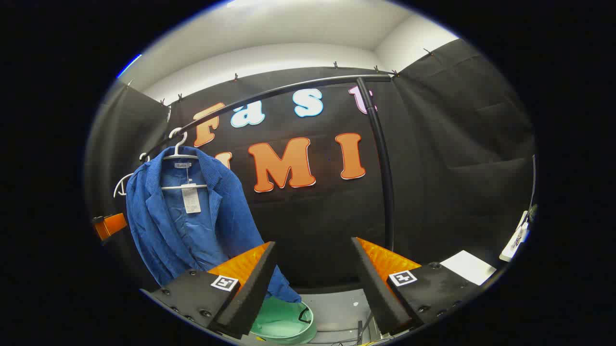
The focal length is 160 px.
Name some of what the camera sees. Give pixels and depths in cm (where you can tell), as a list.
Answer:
- jacket [185,226]: 34.1 cm
- hamper [283,322]

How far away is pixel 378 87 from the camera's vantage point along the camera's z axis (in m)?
0.923

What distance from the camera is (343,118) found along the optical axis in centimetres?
92.8

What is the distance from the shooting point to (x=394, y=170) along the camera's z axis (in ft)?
2.972

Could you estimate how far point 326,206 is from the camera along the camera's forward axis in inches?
35.91

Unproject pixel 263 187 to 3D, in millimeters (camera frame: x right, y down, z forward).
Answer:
(-264, 74, 875)

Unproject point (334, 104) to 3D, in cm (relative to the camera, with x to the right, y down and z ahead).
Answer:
(17.1, -55.3, 92.8)

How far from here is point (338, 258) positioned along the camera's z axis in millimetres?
922

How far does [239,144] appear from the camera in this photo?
86.4 centimetres

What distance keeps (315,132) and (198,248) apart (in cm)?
89.6

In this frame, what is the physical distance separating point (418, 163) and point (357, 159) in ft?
1.606

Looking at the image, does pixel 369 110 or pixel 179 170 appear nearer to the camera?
pixel 369 110

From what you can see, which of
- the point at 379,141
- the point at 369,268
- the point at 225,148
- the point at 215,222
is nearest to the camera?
the point at 369,268

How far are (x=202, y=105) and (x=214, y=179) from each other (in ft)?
3.136

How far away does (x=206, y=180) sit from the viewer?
0.355m

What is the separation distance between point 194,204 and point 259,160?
1.817 feet

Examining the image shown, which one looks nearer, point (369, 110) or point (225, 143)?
point (369, 110)

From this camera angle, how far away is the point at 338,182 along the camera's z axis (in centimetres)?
91.7
